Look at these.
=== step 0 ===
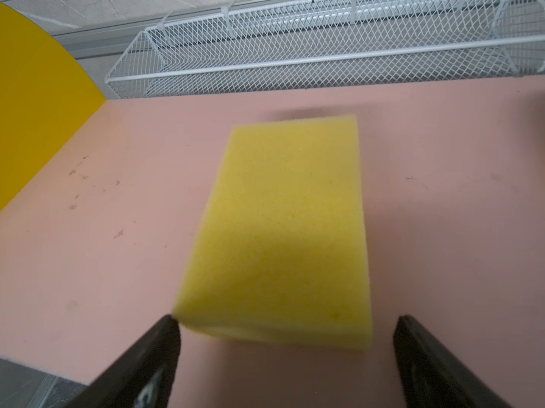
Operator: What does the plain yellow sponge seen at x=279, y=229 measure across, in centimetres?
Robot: 6.6 cm.
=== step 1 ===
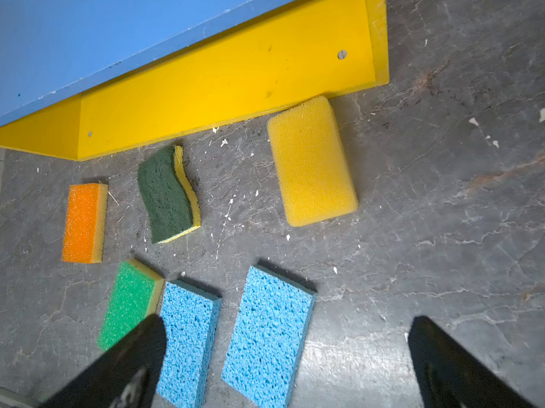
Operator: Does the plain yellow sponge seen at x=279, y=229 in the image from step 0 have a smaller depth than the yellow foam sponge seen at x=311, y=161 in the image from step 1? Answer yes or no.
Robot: Yes.
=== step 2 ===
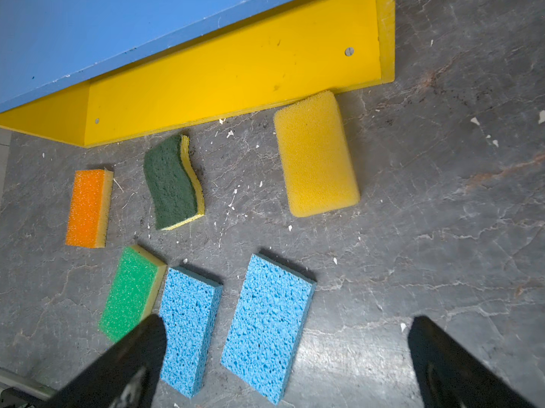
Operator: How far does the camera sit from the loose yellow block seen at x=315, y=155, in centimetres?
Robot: 25.9 cm.
